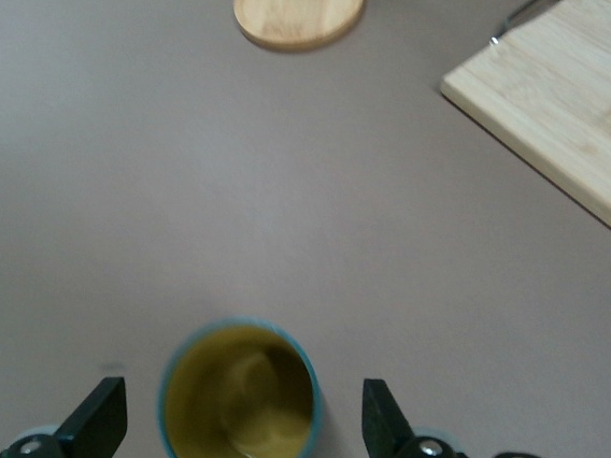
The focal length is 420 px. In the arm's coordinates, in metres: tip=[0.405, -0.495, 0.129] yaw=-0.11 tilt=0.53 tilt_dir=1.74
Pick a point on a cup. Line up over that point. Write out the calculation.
Cup: pixel (239, 405)
Spot straight below the gripper: (288, 415)
Gap right in the image ≈ -0.034 m
Gap up in the image ≈ 0.006 m
Image right, in the arm's axes = (cos(yaw), sin(yaw)) = (cos(-0.11), sin(-0.11)) = (0.994, -0.110)
Image up, in the arm's axes = (-sin(yaw), cos(yaw)) = (0.110, 0.994)
Move = gap right * image right + gap up * image up = -0.034 * (0.994, -0.110) + 0.006 * (0.110, 0.994) = (-0.033, 0.010) m
New position = tip + move = (0.405, -0.495) + (-0.033, 0.010) = (0.372, -0.485) m
Distance to move = sqrt((-0.033)^2 + 0.010^2) = 0.034 m
Lined up before the move (within 0.02 m)? 0.034 >= 0.02, so no
